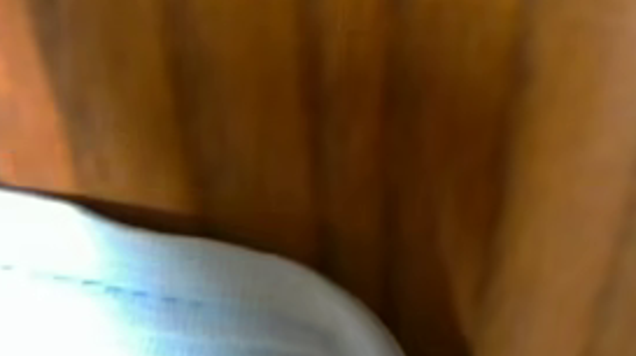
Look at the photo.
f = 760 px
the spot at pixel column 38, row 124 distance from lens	7.6 cm.
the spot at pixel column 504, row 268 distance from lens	7.7 cm.
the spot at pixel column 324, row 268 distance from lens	8.1 cm.
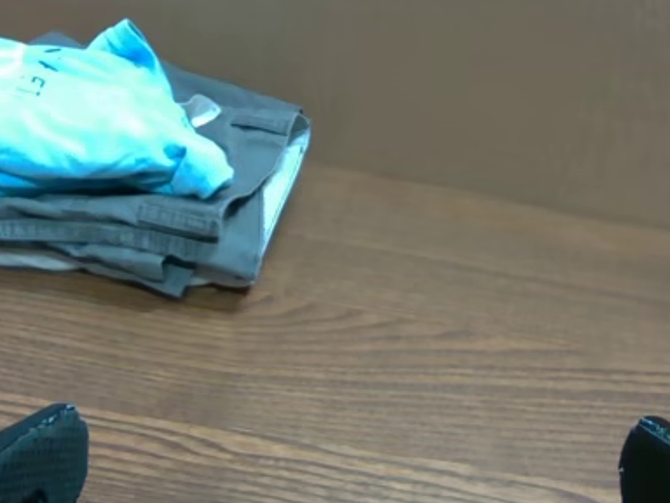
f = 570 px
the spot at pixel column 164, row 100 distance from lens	39.6 cm.
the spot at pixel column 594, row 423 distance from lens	34.6 cm.
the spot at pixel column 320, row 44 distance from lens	54.5 cm.
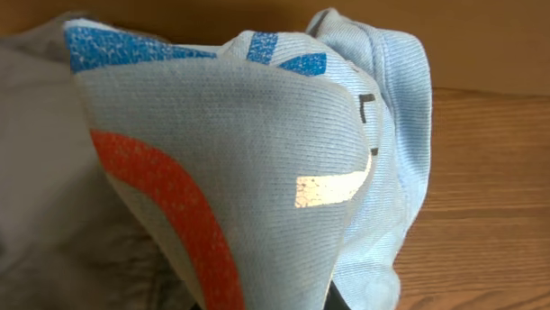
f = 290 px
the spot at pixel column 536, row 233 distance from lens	37.2 cm.
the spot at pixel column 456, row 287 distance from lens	33.2 cm.
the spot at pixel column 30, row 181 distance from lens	19.6 cm.
